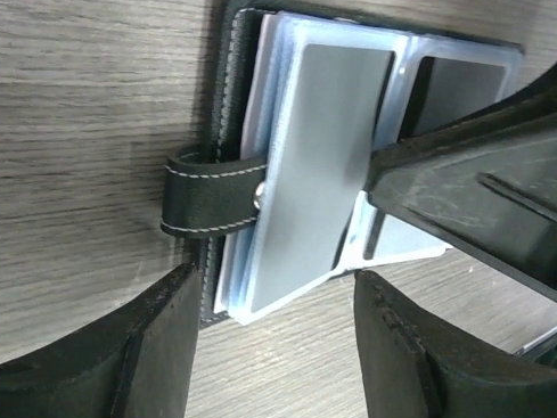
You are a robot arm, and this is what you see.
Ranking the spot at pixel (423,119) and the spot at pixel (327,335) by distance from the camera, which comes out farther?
The spot at pixel (327,335)
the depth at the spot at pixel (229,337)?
7.4 inches
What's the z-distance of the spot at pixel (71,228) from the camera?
5.0 inches
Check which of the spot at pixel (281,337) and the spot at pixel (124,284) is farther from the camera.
The spot at pixel (281,337)
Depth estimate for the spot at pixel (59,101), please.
4.5 inches
